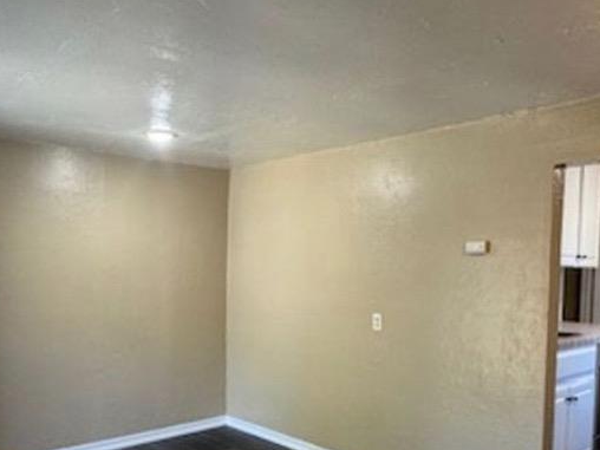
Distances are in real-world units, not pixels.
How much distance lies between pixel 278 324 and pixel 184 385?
103 centimetres

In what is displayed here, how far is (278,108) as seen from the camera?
11.0ft

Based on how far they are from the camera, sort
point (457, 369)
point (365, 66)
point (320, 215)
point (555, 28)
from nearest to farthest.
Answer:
point (555, 28)
point (365, 66)
point (457, 369)
point (320, 215)

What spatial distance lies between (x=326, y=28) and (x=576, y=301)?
5.06m

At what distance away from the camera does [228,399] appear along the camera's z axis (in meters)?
5.30

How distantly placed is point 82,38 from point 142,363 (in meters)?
3.08

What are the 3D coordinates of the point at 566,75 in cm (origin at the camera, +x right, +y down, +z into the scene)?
(117, -64, 274)

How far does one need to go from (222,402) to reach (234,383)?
0.23m

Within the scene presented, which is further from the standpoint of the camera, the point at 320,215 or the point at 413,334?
the point at 320,215

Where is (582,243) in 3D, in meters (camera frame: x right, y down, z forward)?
(2.00, 0.17, 4.24)

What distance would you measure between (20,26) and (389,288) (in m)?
2.69

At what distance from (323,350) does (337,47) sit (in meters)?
2.61

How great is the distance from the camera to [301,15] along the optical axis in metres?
2.14

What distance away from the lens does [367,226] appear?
13.8 ft

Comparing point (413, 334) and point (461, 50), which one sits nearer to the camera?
point (461, 50)

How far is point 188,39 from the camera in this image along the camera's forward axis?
92.5 inches

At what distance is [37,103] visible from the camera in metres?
3.25

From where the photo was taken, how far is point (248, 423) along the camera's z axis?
5.07 metres

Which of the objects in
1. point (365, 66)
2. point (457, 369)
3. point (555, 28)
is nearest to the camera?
point (555, 28)

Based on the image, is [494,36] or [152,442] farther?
[152,442]

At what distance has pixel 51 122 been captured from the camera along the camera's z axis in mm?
3670

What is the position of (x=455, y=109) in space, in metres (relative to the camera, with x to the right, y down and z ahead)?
(0.85, -0.61, 3.37)

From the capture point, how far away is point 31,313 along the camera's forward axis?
4.17 metres
